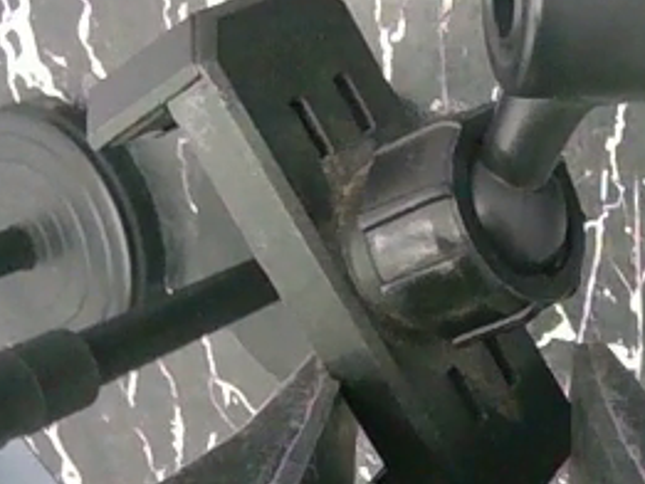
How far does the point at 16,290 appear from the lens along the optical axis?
18.24 inches

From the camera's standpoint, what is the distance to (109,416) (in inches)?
18.87

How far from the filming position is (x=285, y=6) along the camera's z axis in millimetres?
130

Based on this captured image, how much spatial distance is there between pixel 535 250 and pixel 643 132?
197 millimetres

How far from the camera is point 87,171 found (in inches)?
16.67

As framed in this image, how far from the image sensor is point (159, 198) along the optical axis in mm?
426

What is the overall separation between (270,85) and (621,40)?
43 mm

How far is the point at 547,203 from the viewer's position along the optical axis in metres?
0.119

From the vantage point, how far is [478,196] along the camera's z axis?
0.385 ft

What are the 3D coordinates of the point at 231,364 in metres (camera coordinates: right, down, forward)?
(-0.034, 0.048, 0.427)

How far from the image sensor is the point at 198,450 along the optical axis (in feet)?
1.485

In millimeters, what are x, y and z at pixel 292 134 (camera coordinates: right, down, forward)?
(-3, -12, 124)

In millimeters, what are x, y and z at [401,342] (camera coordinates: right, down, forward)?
(10, 12, 126)

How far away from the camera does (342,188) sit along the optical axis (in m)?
0.125
